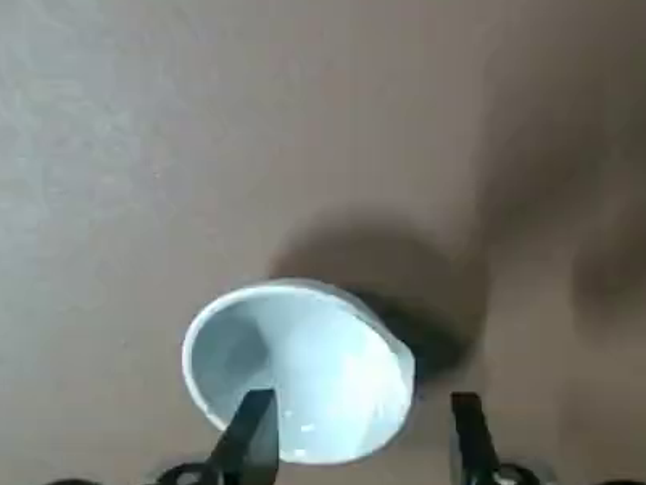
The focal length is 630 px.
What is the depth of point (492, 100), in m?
0.150
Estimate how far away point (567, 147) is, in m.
0.153
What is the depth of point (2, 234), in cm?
19.0
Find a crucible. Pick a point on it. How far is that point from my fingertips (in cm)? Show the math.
Where the fingertips would meet: at (365, 419), depth ≈ 15.6 cm
Crucible: at (340, 376), depth ≈ 18.3 cm
Ahead = object depth - fingertip depth = 18.3 - 15.6 = 2.7 cm
Right of the fingertips ≈ -0.9 cm
Down from the fingertips ≈ -0.3 cm
Distance = √(ahead² + right² + down²) = √(2.7² + (-0.9)² + (-0.3)²) = 2.9 cm
